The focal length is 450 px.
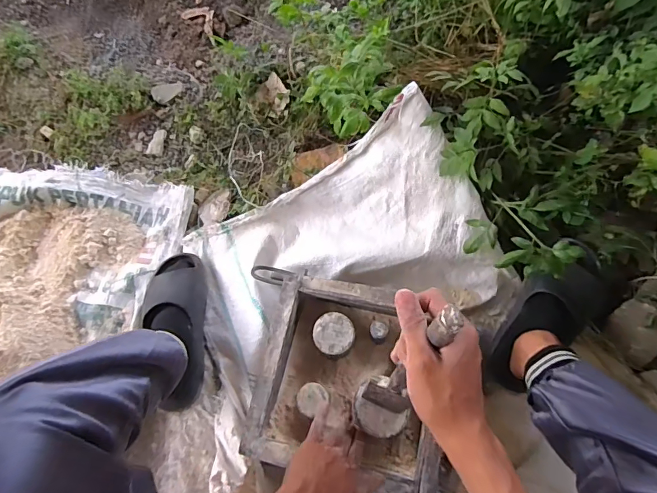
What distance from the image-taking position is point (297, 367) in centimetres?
68.5

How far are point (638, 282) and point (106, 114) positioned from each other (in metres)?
1.083

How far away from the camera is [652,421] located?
0.440 m

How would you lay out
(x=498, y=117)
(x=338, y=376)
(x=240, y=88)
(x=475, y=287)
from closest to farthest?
(x=498, y=117) → (x=338, y=376) → (x=475, y=287) → (x=240, y=88)

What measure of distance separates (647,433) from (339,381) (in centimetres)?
36.7

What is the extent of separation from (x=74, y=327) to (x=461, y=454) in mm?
695

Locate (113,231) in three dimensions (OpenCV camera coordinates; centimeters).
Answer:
(-42.2, -3.1, 86.8)

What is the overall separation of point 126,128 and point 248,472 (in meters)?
0.741

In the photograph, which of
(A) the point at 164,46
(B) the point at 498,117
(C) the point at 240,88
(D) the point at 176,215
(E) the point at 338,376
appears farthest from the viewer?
(A) the point at 164,46

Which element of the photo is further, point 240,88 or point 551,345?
point 240,88

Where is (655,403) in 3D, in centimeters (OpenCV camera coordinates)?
(45.9, 21.7, 66.8)

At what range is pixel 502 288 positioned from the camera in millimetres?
753

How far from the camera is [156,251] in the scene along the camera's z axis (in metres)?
0.855

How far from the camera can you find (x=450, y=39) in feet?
2.508

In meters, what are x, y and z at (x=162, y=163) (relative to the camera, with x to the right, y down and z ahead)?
(-0.359, -0.181, 0.939)

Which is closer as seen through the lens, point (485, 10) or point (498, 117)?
point (498, 117)

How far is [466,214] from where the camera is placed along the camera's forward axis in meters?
0.700

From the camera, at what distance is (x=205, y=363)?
755 millimetres

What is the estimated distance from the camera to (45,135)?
977 mm

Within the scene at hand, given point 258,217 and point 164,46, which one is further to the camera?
point 164,46

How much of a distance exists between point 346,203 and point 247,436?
1.255 ft

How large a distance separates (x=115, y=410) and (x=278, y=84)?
0.737m

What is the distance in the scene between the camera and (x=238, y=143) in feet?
3.042
